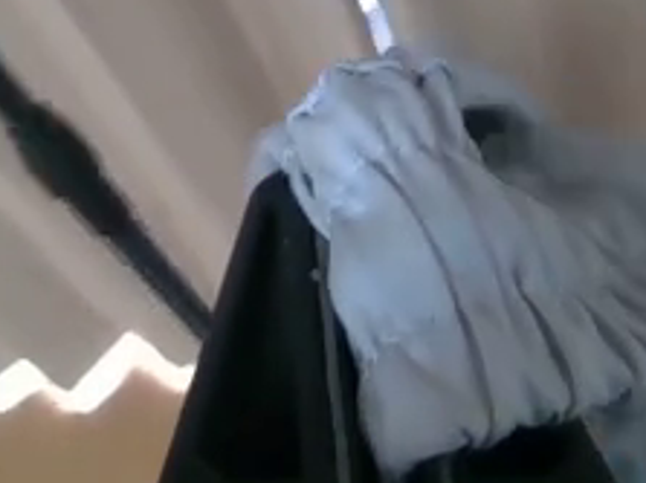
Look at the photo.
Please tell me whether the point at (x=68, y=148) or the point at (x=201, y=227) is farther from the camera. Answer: the point at (x=201, y=227)
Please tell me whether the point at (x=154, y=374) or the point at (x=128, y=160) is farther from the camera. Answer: the point at (x=154, y=374)
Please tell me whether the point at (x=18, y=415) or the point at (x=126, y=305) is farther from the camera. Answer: the point at (x=18, y=415)
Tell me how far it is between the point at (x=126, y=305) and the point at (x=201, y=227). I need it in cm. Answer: ~27.0 centimeters
